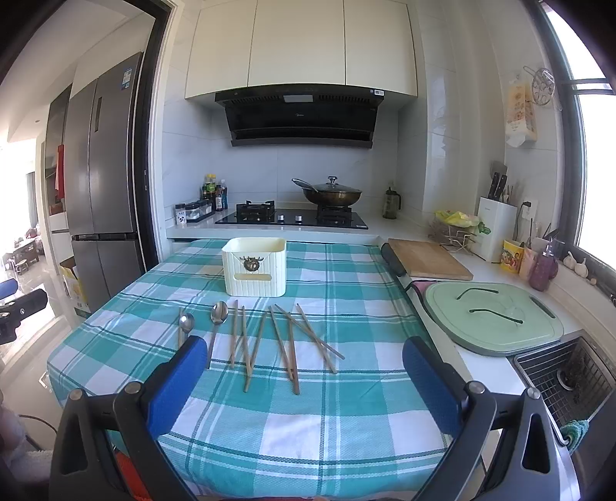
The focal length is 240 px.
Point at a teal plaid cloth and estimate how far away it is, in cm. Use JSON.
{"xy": [358, 434], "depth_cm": 26.4}
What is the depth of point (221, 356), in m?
0.406
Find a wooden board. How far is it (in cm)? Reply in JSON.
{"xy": [426, 259], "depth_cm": 67.6}
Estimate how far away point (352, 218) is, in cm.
125.6
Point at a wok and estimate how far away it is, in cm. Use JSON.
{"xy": [330, 194], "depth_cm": 111.4}
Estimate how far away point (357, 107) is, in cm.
109.5
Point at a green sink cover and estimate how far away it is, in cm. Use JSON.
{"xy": [484, 333], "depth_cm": 33.8}
